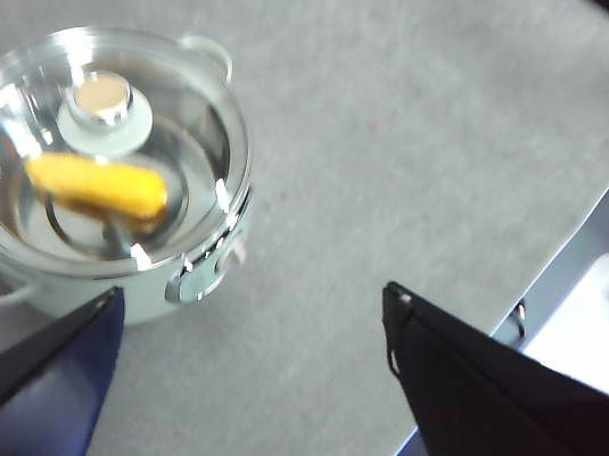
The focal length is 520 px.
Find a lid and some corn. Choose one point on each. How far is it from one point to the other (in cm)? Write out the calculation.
Lid: pixel (98, 154), depth ~ 39.2 cm
Corn: pixel (130, 190), depth ~ 48.1 cm
Difference across the image ~ 2.7 cm
Depth difference = 48.1 - 39.2 = 8.9 cm
Total distance = sqrt(difference across the image**2 + depth difference**2) = sqrt(2.7**2 + 8.9**2) = 9.3 cm
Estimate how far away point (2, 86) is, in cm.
44.5
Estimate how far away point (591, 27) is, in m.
0.787
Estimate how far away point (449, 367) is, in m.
0.098
